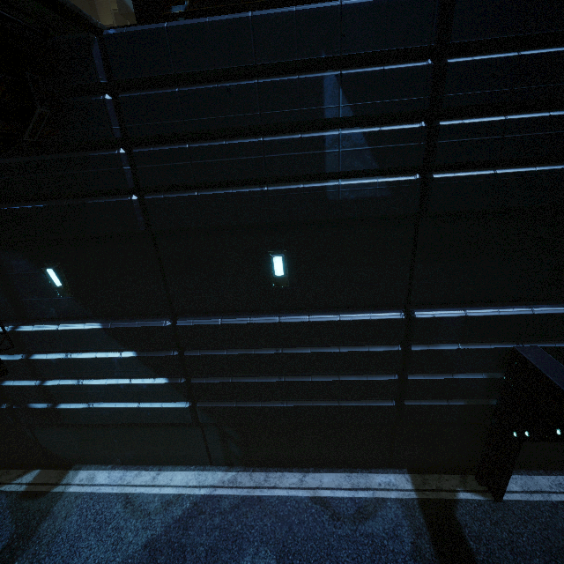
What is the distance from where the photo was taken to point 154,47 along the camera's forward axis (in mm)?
5039

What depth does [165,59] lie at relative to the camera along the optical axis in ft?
16.7

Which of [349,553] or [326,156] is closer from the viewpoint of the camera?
[326,156]

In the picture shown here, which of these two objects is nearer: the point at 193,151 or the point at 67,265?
the point at 193,151

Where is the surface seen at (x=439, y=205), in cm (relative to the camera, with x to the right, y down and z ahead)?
(323, -157, 580)

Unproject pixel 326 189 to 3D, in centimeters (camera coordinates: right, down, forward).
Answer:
(92, -190, 580)

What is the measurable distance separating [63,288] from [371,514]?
10.6m

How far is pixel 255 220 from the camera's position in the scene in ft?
20.1

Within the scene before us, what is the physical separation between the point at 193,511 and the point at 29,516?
5169mm

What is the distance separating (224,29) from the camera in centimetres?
488

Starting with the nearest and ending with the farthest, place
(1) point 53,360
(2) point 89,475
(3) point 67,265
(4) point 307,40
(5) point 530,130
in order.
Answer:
(4) point 307,40 → (5) point 530,130 → (3) point 67,265 → (1) point 53,360 → (2) point 89,475

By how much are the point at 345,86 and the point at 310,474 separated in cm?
1074

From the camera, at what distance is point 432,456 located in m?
8.93

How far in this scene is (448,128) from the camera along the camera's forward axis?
525cm

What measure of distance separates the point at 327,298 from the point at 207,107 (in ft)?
15.7

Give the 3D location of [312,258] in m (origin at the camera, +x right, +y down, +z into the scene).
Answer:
(0.71, -0.55, 6.62)

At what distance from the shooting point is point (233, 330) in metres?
7.29

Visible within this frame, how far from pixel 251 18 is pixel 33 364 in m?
10.1

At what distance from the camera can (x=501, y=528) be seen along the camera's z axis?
7625 mm

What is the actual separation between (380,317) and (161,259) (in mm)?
5517

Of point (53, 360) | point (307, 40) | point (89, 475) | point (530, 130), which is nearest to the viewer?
point (307, 40)

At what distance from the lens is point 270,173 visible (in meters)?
5.74
